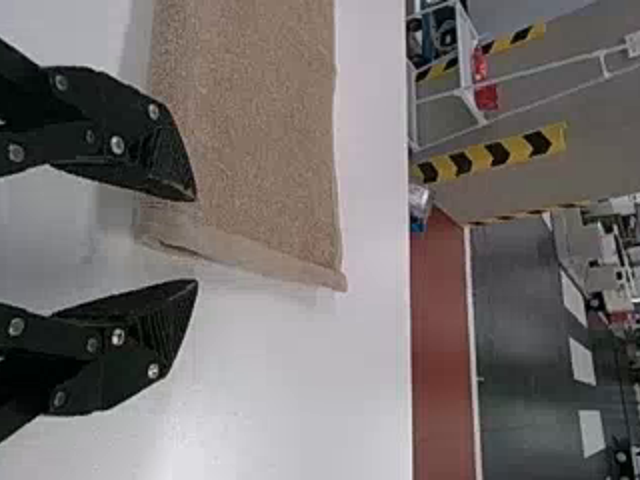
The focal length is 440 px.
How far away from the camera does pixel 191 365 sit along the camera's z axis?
9.38 inches

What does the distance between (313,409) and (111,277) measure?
0.547 ft

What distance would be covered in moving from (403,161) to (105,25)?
12.74 inches

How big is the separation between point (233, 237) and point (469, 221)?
2.75 m

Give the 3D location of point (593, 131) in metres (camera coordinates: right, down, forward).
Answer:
(1.206, -0.482, 1.832)

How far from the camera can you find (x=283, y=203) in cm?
30.5

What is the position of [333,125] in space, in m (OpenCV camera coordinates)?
(0.012, -0.100, 0.377)

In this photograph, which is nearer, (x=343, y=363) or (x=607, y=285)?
(x=343, y=363)

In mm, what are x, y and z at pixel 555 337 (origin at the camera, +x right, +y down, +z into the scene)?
(2762, 1140, 4920)

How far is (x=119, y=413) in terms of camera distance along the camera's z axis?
207mm

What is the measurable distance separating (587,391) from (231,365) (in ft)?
23.73

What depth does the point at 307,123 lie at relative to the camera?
34.4cm

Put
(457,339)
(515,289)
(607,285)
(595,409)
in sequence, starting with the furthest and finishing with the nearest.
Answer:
1. (607,285)
2. (595,409)
3. (515,289)
4. (457,339)

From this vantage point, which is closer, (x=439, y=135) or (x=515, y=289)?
(x=439, y=135)

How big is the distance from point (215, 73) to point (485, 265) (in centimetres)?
339.6

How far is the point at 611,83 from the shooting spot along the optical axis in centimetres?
181.7

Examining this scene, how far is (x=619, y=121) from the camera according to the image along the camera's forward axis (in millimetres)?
1765

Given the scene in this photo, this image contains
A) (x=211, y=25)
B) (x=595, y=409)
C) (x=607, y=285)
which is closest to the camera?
(x=211, y=25)

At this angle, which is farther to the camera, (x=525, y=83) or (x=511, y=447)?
(x=511, y=447)

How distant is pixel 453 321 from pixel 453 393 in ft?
1.42

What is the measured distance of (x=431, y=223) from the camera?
2.70 meters

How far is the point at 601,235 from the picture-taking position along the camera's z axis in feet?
20.87

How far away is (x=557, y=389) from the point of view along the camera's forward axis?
15.042ft
